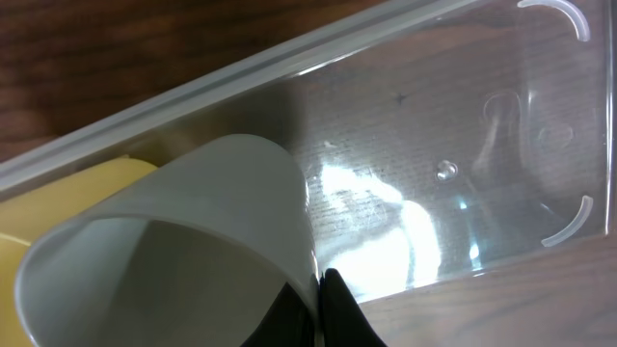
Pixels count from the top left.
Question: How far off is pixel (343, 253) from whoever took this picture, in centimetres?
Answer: 20.2 cm

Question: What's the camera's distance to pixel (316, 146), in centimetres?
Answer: 17.2 cm

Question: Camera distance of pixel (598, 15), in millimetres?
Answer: 143 mm

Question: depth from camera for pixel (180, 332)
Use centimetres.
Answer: 11.3 cm

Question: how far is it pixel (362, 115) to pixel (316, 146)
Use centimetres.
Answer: 3.0 cm

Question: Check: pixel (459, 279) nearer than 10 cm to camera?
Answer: No

